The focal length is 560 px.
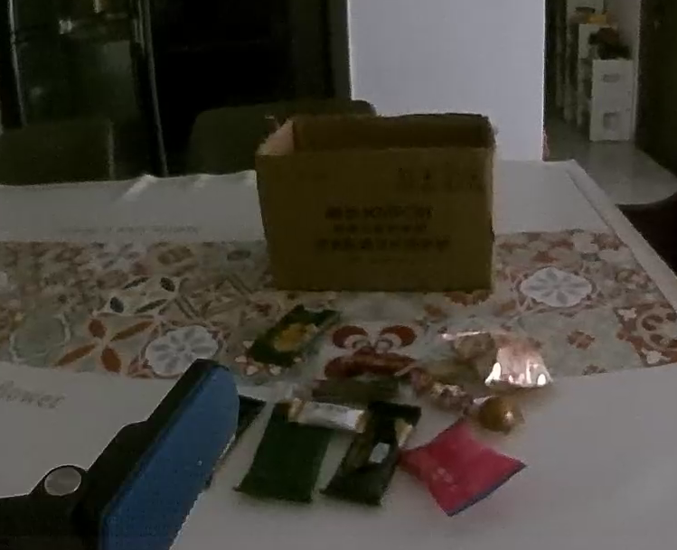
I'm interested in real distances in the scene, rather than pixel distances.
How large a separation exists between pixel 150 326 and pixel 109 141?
655 mm

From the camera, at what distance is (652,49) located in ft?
9.446

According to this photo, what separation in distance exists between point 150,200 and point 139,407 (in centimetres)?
53.9

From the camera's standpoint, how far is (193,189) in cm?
93.0

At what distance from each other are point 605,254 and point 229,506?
48.0 cm

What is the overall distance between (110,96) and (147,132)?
20.8 cm

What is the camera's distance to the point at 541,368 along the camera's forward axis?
406 millimetres

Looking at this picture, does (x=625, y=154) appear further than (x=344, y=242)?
Yes

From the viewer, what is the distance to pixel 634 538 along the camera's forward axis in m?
0.271

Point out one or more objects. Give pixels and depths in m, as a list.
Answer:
- open cardboard box (381, 204): 0.521 m
- dark green packet (286, 450): 0.374 m
- pink packet (463, 466): 0.321 m
- black-and-yellow packet (291, 332): 0.501 m

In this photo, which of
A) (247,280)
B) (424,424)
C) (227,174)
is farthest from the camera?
(227,174)

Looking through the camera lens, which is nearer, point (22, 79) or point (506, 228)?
point (506, 228)

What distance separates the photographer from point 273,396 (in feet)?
1.453

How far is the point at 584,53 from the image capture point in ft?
11.117

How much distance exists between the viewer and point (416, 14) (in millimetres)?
1495

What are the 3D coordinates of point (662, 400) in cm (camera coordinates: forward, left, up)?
(36.7, -24.0, -10.4)

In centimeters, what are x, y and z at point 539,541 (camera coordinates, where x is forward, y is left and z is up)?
(28.8, -10.8, -16.1)

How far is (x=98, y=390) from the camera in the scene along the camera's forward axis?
18.21 inches
